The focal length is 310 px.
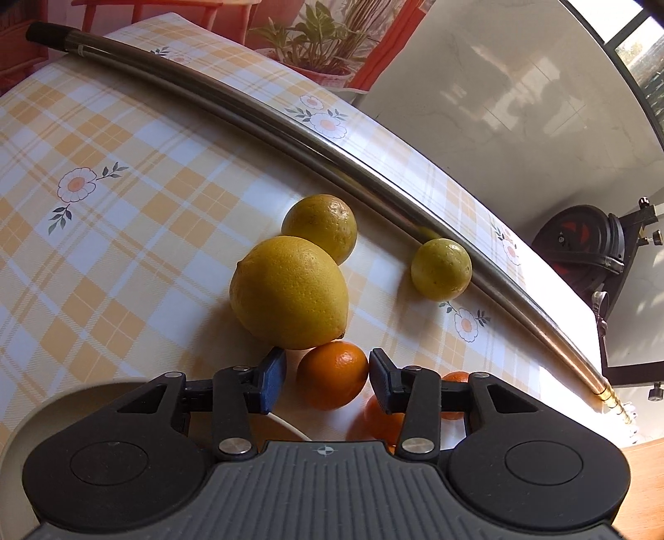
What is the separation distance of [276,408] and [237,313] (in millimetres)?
57

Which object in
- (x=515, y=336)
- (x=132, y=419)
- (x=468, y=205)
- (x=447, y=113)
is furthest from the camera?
(x=447, y=113)

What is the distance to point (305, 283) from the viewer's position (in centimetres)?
13.8

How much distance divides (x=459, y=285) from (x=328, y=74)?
88.7cm

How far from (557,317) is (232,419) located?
1.457ft

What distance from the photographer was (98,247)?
0.147 meters

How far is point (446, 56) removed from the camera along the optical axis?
87.6cm

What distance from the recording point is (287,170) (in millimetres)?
231

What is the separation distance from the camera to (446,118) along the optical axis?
1093 mm

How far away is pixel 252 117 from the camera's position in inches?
8.43

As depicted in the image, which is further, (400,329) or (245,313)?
(400,329)

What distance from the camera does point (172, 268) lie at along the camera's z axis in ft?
0.539

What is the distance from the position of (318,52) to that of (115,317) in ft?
2.982

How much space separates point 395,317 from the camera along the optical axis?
219mm

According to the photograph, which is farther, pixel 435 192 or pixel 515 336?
pixel 435 192

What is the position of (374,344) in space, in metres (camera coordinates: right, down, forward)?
(0.032, 0.042, 0.203)

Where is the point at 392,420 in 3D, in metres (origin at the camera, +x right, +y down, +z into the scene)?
(0.035, 0.073, 0.150)

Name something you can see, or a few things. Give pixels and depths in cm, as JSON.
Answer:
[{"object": "large lemon", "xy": [289, 291], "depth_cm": 13.6}, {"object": "desk", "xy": [124, 233], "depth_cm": 15.8}, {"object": "long brushed-metal tube", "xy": [257, 120], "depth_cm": 21.5}, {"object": "smaller yellow-green citrus", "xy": [441, 268], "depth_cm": 21.1}]
